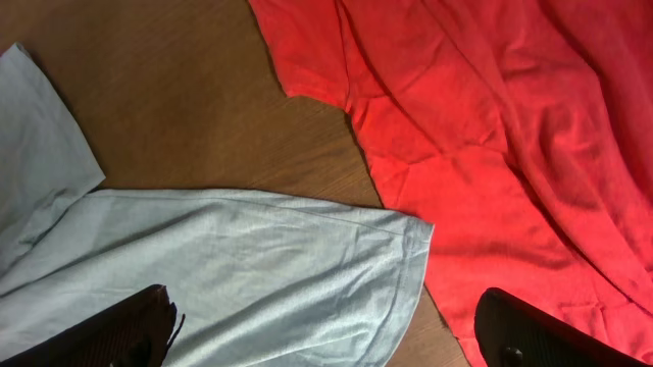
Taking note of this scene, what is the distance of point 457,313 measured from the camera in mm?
301

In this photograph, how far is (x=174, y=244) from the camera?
320 millimetres

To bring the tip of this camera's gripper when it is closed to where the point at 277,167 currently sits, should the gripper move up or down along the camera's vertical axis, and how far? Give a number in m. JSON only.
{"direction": "up", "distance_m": 0.049}

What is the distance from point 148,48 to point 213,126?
10.2cm

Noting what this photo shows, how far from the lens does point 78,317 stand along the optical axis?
0.331 m

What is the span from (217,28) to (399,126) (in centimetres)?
19.6

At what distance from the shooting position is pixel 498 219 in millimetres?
294

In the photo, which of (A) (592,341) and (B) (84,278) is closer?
(A) (592,341)

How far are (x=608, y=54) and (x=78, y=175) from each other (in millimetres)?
499

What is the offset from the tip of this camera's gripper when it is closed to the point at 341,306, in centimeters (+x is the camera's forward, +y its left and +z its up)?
(21.4, -1.7, -8.1)

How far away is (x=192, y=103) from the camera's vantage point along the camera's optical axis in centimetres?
31.8

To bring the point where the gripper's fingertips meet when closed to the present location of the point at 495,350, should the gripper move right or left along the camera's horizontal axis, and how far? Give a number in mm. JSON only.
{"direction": "right", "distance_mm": 45}

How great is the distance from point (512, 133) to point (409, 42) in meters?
0.119

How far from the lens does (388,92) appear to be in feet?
0.988

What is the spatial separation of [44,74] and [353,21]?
0.312m

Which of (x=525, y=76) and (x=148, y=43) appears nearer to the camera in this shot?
(x=525, y=76)

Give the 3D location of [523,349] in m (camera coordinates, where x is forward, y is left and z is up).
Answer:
(0.075, -0.046, -0.038)

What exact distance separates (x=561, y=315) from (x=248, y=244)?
0.954 ft

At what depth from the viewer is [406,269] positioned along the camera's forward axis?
30.4 centimetres

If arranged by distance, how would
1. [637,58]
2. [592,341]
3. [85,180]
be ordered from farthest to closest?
[85,180] → [637,58] → [592,341]

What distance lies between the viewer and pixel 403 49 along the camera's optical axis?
0.938 ft

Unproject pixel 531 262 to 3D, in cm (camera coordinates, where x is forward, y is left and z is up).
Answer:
(29.1, -18.4, -7.1)

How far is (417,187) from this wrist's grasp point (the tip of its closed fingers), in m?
0.227

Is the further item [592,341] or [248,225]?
[248,225]

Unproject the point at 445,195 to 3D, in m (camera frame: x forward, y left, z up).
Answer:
(0.300, -0.110, -0.012)

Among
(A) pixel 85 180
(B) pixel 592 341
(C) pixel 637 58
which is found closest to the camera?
(B) pixel 592 341

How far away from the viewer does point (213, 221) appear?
317 millimetres
